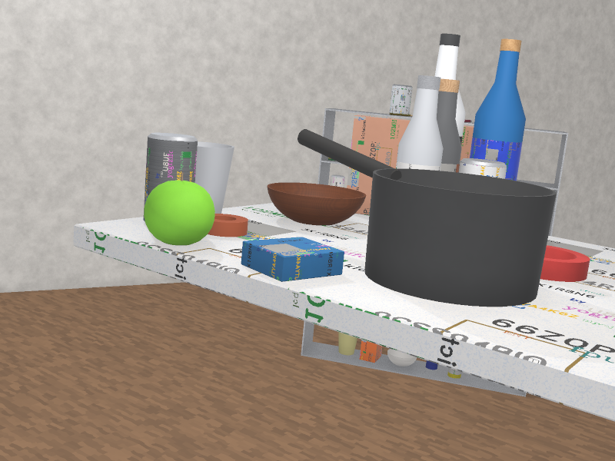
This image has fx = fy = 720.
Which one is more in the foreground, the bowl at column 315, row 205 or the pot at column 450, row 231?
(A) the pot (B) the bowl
(A) the pot
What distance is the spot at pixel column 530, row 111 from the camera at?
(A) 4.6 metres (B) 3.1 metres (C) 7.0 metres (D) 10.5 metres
(A) 4.6 metres
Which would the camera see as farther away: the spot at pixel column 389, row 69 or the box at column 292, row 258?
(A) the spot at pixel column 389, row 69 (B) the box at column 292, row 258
(A) the spot at pixel column 389, row 69
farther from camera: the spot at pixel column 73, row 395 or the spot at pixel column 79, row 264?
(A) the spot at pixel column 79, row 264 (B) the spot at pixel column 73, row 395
(A) the spot at pixel column 79, row 264
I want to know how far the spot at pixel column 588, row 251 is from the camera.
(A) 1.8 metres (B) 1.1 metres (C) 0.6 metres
(B) 1.1 metres
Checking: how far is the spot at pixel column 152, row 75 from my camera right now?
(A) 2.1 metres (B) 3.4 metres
(B) 3.4 metres
